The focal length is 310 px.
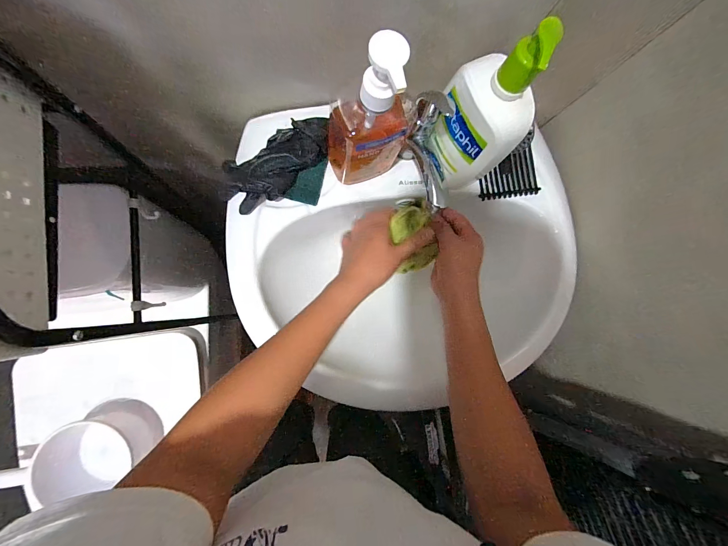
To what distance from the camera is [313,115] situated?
0.38 meters

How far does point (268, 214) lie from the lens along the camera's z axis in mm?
398

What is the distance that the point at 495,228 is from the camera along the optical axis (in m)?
0.48

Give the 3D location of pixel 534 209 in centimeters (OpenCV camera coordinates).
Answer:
(24.6, -9.1, 45.0)

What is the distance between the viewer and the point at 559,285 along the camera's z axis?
0.44 metres

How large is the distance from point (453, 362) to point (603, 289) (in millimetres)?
266

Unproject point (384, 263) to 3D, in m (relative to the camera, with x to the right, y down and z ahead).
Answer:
(0.023, -0.010, 0.356)

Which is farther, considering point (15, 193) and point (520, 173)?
point (520, 173)

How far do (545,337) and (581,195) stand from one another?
0.21m

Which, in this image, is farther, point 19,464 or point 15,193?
point 19,464

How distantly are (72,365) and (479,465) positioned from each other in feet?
2.72

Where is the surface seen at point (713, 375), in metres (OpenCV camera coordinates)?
(0.371, 0.109, 0.331)

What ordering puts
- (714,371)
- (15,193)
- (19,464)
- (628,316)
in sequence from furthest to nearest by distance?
1. (19,464)
2. (628,316)
3. (714,371)
4. (15,193)

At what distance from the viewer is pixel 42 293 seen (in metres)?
0.28

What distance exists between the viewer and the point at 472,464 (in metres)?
0.31

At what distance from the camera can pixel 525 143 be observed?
0.44m

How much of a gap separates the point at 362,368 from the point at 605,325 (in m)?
0.36

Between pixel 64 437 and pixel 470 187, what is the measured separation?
2.939ft

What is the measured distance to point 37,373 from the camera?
675 mm

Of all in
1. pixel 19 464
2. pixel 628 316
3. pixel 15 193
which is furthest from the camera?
pixel 19 464

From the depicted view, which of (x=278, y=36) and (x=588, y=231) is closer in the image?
(x=278, y=36)

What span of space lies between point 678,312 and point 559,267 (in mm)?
130

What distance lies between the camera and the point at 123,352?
2.250ft
